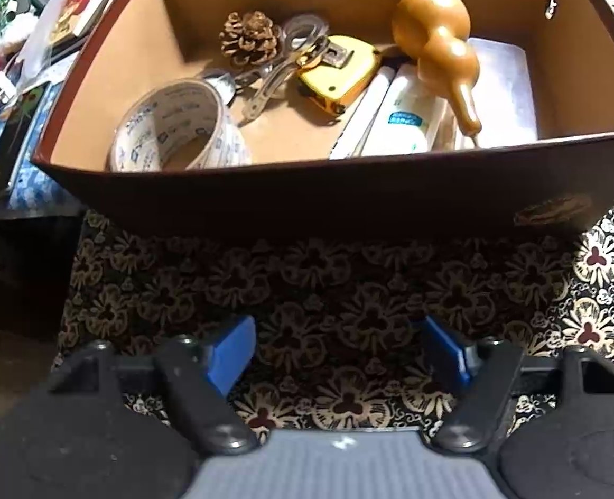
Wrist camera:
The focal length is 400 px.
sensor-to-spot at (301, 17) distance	288 mm.
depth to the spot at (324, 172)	135 mm.
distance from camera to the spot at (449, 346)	107 mm.
